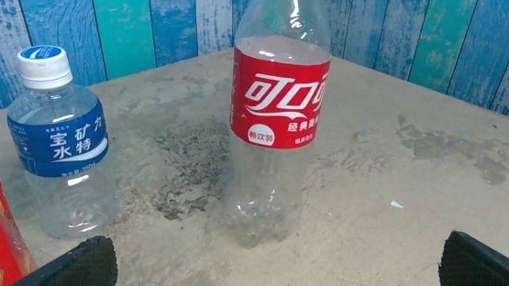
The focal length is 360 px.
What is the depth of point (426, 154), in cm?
46.9
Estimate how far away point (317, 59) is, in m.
0.23
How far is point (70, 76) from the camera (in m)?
0.26
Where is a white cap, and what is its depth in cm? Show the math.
Location: (44, 64)
Edge pixels: (41, 44), (49, 89)
Apparent span = sqrt((49 - 41)**2 + (89 - 44)**2) = 46 px
True span ~ 3.3 cm
Distance from the camera = focal length * true span / apparent span = 360 * 3.3 / 46 = 25.8 cm
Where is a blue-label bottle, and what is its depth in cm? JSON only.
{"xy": [56, 120], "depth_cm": 25.1}
